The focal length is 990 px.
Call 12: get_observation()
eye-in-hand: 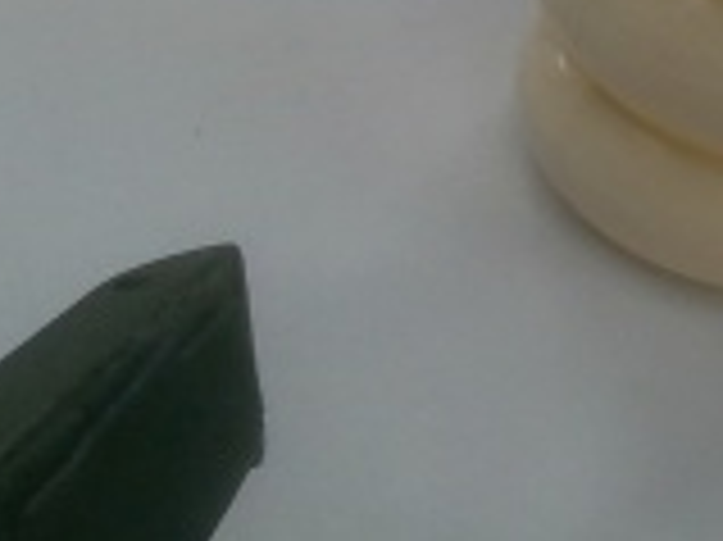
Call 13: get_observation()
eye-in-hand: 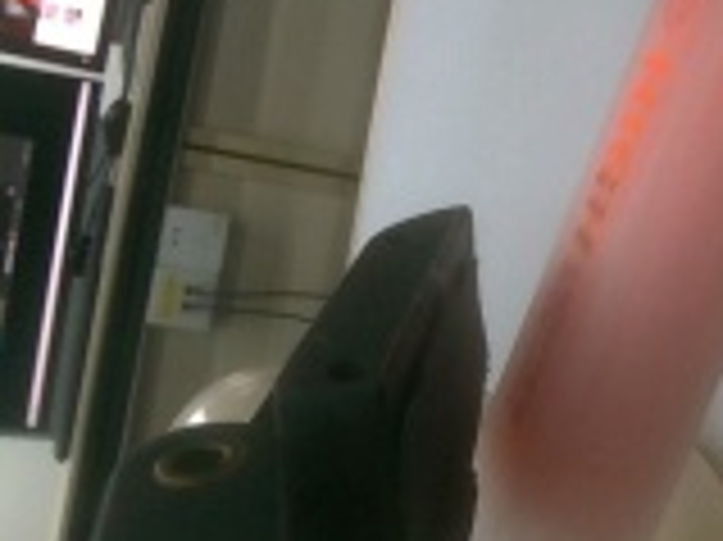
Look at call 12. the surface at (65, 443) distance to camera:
6.9 cm
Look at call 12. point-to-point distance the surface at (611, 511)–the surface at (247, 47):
14.1 cm
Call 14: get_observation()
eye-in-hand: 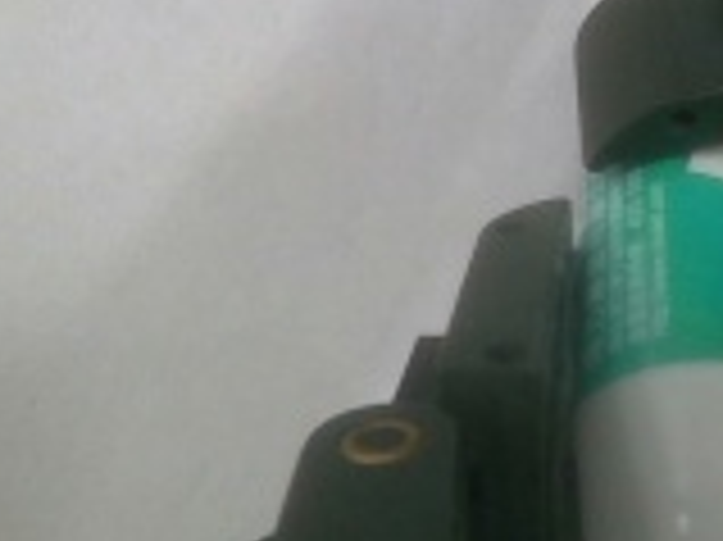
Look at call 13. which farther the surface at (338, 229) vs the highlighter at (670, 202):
The surface at (338, 229)
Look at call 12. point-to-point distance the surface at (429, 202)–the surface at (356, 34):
5.9 cm
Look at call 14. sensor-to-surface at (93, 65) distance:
17.7 cm
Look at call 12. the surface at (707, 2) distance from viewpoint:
14.3 cm
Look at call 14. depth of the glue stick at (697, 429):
7.2 cm
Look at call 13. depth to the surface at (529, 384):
9.0 cm
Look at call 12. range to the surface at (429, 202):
20.7 cm
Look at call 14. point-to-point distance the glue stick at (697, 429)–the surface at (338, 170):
11.2 cm
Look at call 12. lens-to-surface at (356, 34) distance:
24.5 cm
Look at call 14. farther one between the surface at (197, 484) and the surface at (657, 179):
The surface at (197, 484)
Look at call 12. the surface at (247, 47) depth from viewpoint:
24.2 cm
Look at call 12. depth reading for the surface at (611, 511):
16.0 cm
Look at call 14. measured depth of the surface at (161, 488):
15.9 cm
